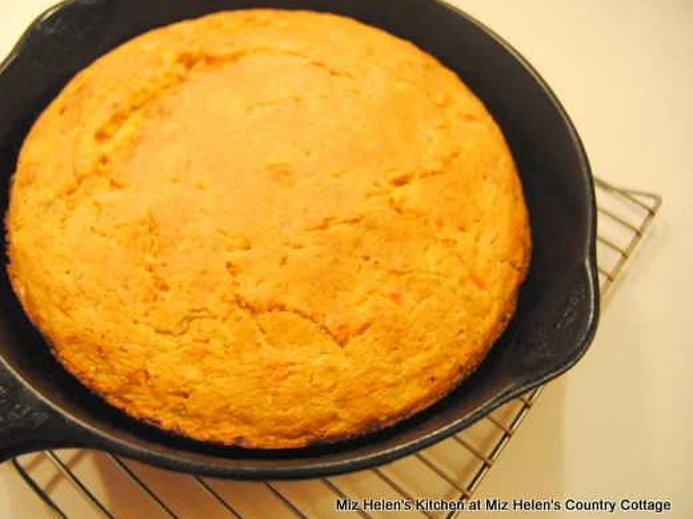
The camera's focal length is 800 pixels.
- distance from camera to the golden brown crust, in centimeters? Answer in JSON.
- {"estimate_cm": 32.1}
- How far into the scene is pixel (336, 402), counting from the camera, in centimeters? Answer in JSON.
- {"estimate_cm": 31.4}
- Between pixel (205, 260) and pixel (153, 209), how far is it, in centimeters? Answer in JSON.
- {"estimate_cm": 3.2}
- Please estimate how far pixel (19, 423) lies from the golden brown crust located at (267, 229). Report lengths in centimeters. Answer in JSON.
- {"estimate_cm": 11.9}
